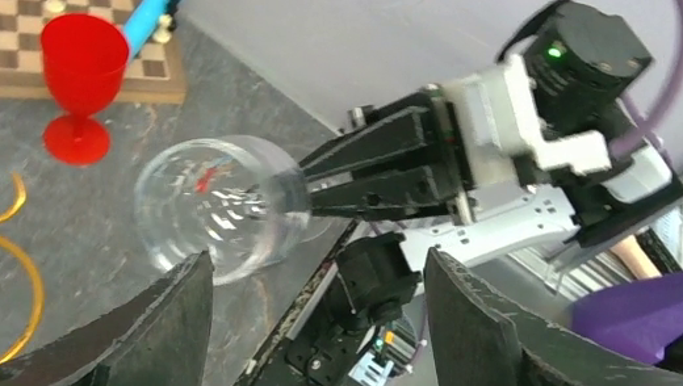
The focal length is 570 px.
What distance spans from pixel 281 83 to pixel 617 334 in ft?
1.967

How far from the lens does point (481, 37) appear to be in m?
0.736

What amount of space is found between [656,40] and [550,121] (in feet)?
1.324

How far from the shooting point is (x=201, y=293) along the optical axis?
129 millimetres

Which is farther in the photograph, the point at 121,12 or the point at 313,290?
the point at 121,12

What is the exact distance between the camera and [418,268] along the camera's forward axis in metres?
0.585

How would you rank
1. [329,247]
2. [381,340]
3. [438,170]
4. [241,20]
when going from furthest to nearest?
[241,20], [329,247], [381,340], [438,170]

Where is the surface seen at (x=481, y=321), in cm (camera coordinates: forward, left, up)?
(9.9, -2.4, -2.2)

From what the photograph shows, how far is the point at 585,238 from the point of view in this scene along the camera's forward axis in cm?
63.5

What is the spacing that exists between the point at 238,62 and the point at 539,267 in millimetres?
558

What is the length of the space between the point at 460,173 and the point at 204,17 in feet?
2.379

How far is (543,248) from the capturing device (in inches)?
35.25

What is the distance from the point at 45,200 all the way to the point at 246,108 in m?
0.304

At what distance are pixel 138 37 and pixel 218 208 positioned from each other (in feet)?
1.931

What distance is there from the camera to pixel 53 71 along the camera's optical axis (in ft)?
1.797

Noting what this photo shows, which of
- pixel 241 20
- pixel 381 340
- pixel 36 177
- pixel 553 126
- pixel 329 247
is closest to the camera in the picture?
pixel 553 126

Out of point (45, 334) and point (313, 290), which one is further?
point (313, 290)

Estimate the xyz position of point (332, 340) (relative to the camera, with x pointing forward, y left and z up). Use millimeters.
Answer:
(662, 10, -172)

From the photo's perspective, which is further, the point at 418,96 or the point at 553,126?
the point at 553,126

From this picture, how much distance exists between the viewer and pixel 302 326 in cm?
67.1

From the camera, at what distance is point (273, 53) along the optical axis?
2.904ft

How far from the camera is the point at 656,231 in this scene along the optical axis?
98.7cm

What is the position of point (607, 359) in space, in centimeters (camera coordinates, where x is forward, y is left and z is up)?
(8.3, -3.9, -2.4)
